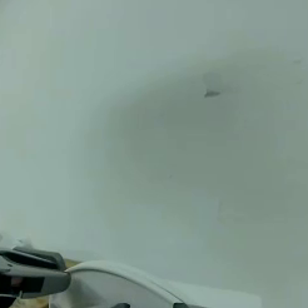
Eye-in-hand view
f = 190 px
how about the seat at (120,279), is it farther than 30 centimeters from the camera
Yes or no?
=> no
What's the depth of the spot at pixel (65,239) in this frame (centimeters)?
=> 57.3 centimeters from the camera.
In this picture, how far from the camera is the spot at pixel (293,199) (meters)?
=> 0.284 meters.
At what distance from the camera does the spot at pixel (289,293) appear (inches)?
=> The depth is 10.4 inches.
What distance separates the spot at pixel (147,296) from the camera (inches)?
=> Estimated at 6.5 inches.
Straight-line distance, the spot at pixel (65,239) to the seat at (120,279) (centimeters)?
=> My estimate is 49.7 centimeters.
